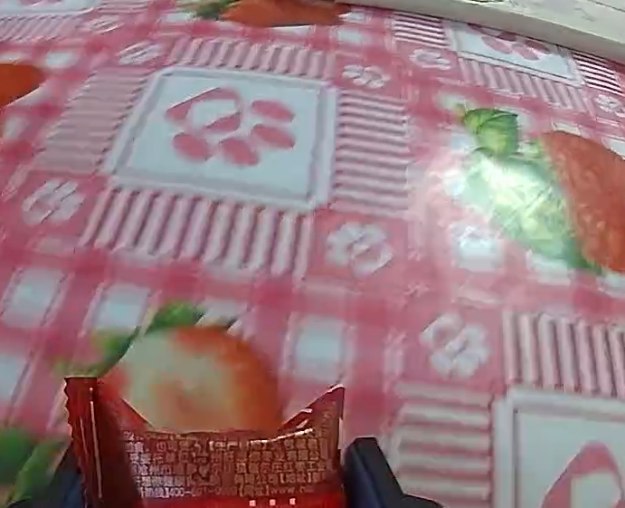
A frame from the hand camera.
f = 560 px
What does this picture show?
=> A shiny red wrapper with small printed writing is at the bottom edge, between dark gripper fingers, with a pink and white tablecloth printed with strawberries behind it.
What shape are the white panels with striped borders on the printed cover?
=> They are square.
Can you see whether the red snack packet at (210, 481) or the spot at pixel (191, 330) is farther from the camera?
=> Farther: the spot at pixel (191, 330)
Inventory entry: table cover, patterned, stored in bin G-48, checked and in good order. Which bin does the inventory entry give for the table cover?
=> The entry gives bin G-48.
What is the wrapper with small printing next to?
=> It is next to the dark gripper fingers.
